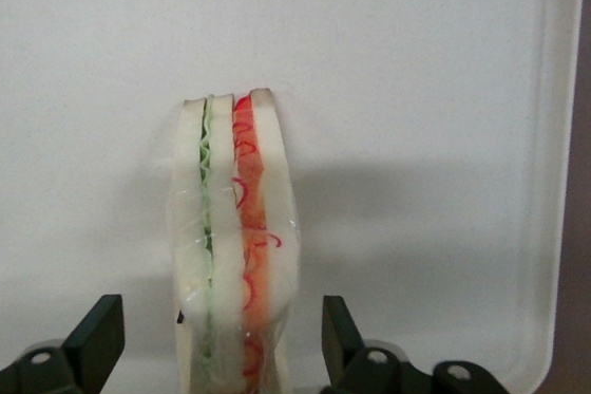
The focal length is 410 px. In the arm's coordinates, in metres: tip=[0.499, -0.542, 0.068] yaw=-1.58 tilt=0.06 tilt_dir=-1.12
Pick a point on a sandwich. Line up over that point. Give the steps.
Sandwich: pixel (235, 256)
Where the gripper would land: (225, 307)
Gap right in the image ≈ 0.005 m
Gap up in the image ≈ 0.026 m
Image right, in the arm's axes = (cos(yaw), sin(yaw)) = (cos(-1.58), sin(-1.58)) = (-0.009, -1.000)
Image up, in the arm's axes = (-sin(yaw), cos(yaw)) = (1.000, -0.009)
Move = gap right × image right + gap up × image up = 0.005 × (-0.009, -1.000) + 0.026 × (1.000, -0.009) = (0.026, -0.005) m
Target = tip + move = (0.499, -0.542) + (0.026, -0.005) = (0.525, -0.547) m
Length of the move = √(0.026² + (-0.005)²) = 0.026 m
Lined up to begin with (within 0.02 m)? 0.026 ≥ 0.02, so no
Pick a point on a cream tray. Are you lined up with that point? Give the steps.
Cream tray: pixel (422, 76)
Where the gripper would land: (225, 307)
Gap right in the image ≈ 0.106 m
Gap up in the image ≈ 0.096 m
Image right, in the arm's axes = (cos(yaw), sin(yaw)) = (cos(-1.58), sin(-1.58)) = (-0.009, -1.000)
Image up, in the arm's axes = (-sin(yaw), cos(yaw)) = (1.000, -0.009)
Move = gap right × image right + gap up × image up = 0.106 × (-0.009, -1.000) + 0.096 × (1.000, -0.009) = (0.095, -0.107) m
Target = tip + move = (0.499, -0.542) + (0.095, -0.107) = (0.594, -0.649) m
Length of the move = √(0.095² + (-0.107)²) = 0.143 m
Lined up (within 0.02 m)? 0.143 ≥ 0.02, so no
